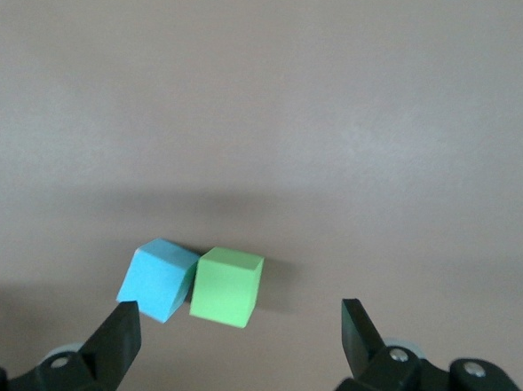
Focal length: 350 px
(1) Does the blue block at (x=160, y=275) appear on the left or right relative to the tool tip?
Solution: left
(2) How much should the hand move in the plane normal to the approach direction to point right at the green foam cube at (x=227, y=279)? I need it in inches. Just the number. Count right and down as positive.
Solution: -0.9, 2.4
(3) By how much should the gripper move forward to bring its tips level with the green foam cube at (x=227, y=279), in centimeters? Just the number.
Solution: 17.4
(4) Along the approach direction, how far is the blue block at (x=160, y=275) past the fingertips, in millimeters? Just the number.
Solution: 185
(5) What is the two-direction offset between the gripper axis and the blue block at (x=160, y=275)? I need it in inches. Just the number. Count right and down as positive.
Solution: -3.7, 2.4
